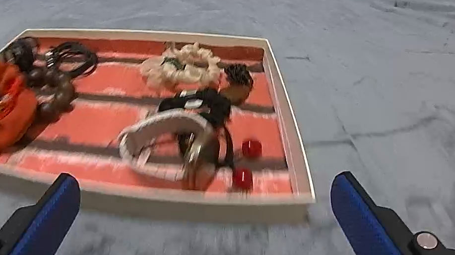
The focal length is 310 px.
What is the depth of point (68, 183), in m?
0.10
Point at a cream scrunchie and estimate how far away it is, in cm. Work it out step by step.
Pixel: (159, 71)
Edges: (140, 67), (217, 64)
Span in the image = √((217 − 140)² + (67 − 64)²) = 77 px
Physical span ≈ 8.7 cm
Depth = focal length × physical span / span in the image = 310 × 8.7 / 77 = 35.0 cm
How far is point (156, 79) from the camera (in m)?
0.32
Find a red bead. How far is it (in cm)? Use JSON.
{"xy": [242, 176], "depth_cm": 22.3}
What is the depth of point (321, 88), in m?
0.35
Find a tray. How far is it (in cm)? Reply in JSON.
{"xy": [77, 145], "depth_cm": 25.0}
